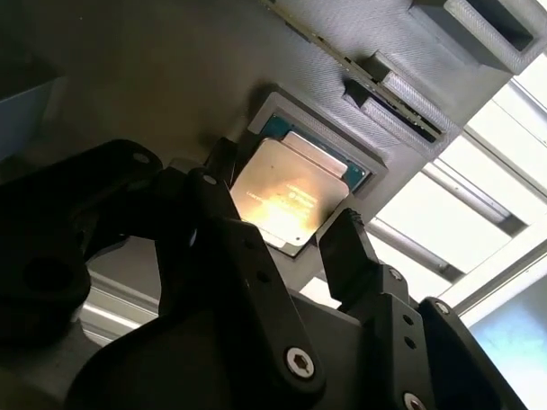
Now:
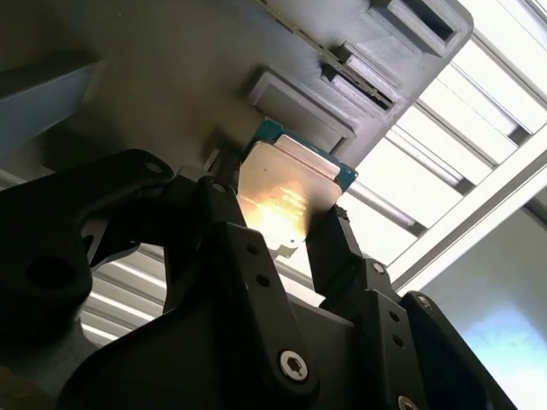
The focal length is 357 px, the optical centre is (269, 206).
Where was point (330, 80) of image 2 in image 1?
[359, 104]
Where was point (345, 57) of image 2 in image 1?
[380, 75]
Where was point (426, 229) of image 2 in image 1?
[464, 274]
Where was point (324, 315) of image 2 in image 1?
on the gripper
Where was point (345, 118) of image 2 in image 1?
[373, 147]
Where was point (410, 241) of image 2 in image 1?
[444, 287]
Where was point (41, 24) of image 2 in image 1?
out of view
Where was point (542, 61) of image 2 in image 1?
out of view
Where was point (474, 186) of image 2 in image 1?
[526, 226]
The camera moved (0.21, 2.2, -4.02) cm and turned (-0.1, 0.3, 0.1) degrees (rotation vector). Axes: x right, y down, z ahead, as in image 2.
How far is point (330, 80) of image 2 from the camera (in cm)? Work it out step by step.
Same point in image 1: (359, 104)
Lens distortion: small
Corrected for the turn = (359, 104) rotated by (0.1, -0.3, -0.1) degrees = (357, 103)
Parallax in x = 357 − 330 = 27 px
Pixels from centre = 357 − 269 = 88 px
Depth = (focal length × move right − pixels from centre × move ahead) / parallax = (357 × 0.21 − 88 × (-4.02)) / 27 = (74.97 − (-353.76)) / 27 = 428.73 / 27 = 15.9 cm
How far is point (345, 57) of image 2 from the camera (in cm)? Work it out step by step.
Same point in image 1: (380, 75)
Lens distortion: small
Corrected for the turn = (380, 75) rotated by (0.1, -0.3, -0.1) degrees = (378, 74)
Parallax in x = 378 − 345 = 33 px
Pixels from centre = 378 − 269 = 109 px
Depth = (focal length × move right − pixels from centre × move ahead) / parallax = (357 × 0.21 − 109 × (-4.02)) / 33 = (74.97 − (-438.18)) / 33 = 513.15 / 33 = 15.5 cm
